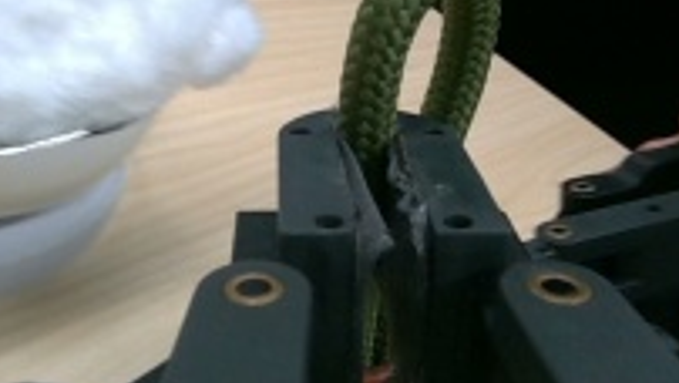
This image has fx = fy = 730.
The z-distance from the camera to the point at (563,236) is 6.5 inches.
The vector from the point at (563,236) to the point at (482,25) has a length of 2.5 inches.
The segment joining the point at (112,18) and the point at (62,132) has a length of 1.5 inches.
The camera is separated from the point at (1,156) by 8.0 inches.
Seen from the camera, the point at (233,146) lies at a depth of 14.5 inches.
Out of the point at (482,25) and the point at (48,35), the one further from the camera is the point at (48,35).
